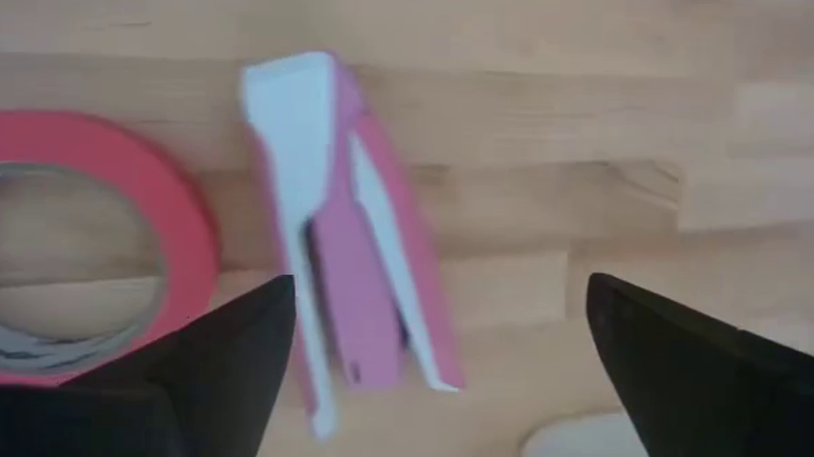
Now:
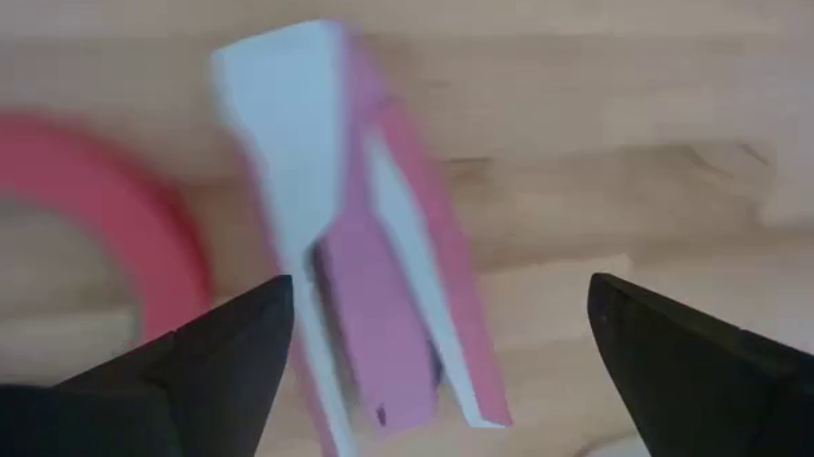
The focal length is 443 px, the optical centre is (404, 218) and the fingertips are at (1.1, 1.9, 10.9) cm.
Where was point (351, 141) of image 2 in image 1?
[339, 143]
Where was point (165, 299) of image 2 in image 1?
[188, 262]
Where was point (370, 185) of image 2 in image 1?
[353, 179]
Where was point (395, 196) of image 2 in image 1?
[372, 190]
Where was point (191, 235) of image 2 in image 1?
[208, 215]
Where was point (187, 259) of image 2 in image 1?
[205, 235]
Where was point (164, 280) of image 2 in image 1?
[188, 246]
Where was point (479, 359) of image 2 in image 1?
[440, 332]
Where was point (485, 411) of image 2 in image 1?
[443, 376]
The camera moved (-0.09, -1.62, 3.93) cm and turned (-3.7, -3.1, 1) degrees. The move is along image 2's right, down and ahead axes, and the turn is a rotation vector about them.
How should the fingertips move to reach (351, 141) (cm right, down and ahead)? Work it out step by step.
In image 1: (339, 143)
Lens distortion: small
Without the rotation = (339, 143) rotated by (3.7, 3.1, -1) degrees = (361, 115)
Shift in y = 115 - 141 = -26 px
Pixels from centre = 115 - 218 = -103 px
Depth = (focal length × move down - pixels from centre × move ahead) / shift = (443 × (-1.62) - (-103) × 3.93) / (-26) = (-717.66 - (-404.79)) / (-26) = -312.87 / (-26) = 12.0 cm
Right of the camera = (x - centre x) × depth / focal length = (351 - 404) × 12.0 / 443 = -1.4 cm
Down from the camera = (y - centre y) × depth / focal length = (141 - 218) × 12.0 / 443 = -2.1 cm
From the fingertips = (right, down, depth) - fingertips = (-1.4, -2.1, 12.0) - (1.1, 1.9, 10.9) = (-2.5, -4.0, 1.1) cm
Would the fingertips close on that exact spot? no
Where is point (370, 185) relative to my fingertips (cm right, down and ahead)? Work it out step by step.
In image 1: (353, 179)
Lens distortion: small
Without the rotation = (353, 179) rotated by (3.7, 3.1, -1) degrees = (376, 151)
Shift in y = 151 - 185 = -34 px
Pixels from centre = 151 - 218 = -67 px
Depth = (focal length × move down - pixels from centre × move ahead) / shift = (443 × (-1.62) - (-67) × 3.93) / (-34) = (-717.66 - (-263.31)) / (-34) = -454.35 / (-34) = 13.4 cm
Right of the camera = (x - centre x) × depth / focal length = (370 - 404) × 13.4 / 443 = -1.0 cm
Down from the camera = (y - centre y) × depth / focal length = (185 - 218) × 13.4 / 443 = -1.0 cm
From the fingertips = (right, down, depth) - fingertips = (-1.0, -1.0, 13.4) - (1.1, 1.9, 10.9) = (-2.1, -2.9, 2.5) cm
Would the fingertips close on that exact spot? no
